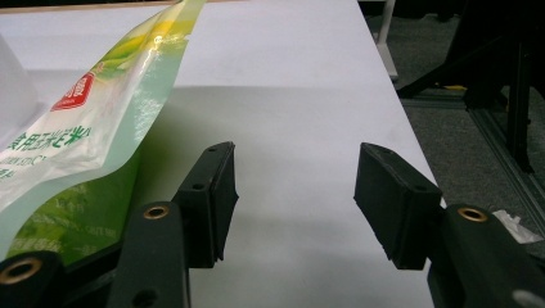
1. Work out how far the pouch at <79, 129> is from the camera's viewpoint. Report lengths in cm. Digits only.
11.2
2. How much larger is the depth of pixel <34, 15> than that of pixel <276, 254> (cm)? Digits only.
23.1
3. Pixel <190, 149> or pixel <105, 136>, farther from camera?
pixel <190, 149>
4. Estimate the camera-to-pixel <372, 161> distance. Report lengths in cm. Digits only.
9.1
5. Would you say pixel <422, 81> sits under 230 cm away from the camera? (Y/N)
Y
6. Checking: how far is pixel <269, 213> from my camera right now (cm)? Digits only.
14.0
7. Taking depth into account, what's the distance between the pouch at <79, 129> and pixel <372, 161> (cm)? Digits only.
11.3
